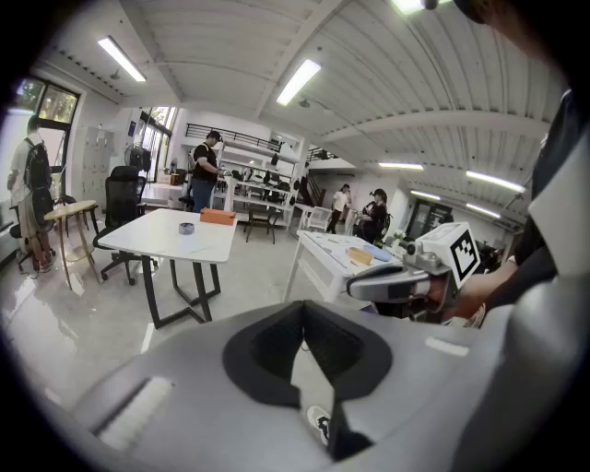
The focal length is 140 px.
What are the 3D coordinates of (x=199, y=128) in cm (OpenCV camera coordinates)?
(-517.2, -571.6, 543.4)

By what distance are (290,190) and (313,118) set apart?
1.860 metres

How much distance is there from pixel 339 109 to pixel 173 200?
3803mm

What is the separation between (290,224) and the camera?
13.774 feet

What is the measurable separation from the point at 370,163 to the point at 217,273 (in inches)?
211.89

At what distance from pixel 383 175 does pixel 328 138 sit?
2.971 metres

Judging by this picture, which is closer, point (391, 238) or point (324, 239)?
point (324, 239)

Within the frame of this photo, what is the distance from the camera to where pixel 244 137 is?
599.5 centimetres

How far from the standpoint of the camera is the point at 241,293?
130.2 centimetres

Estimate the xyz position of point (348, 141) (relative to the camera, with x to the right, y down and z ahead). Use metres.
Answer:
(1.429, -2.609, 3.303)

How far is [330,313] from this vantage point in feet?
0.276

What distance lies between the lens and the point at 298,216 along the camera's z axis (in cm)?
443.7

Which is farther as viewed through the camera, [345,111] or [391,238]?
[391,238]

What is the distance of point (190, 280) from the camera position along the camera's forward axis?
1.192m

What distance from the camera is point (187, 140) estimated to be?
5.434 meters

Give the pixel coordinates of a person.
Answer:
(204, 171)

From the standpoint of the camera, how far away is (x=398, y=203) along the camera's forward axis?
4798 millimetres

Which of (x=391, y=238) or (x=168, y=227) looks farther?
(x=391, y=238)
